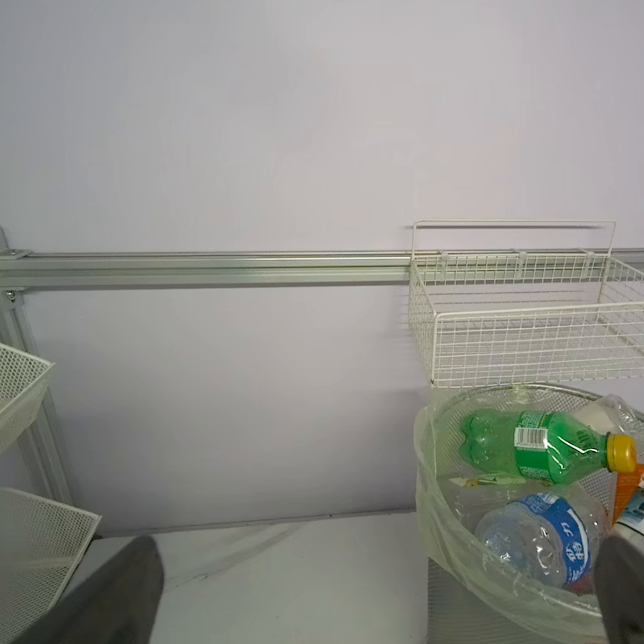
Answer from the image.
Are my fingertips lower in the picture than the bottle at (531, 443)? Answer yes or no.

Yes.

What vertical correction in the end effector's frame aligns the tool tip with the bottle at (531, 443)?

Down 193 mm.

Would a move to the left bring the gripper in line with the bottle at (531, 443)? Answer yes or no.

No.

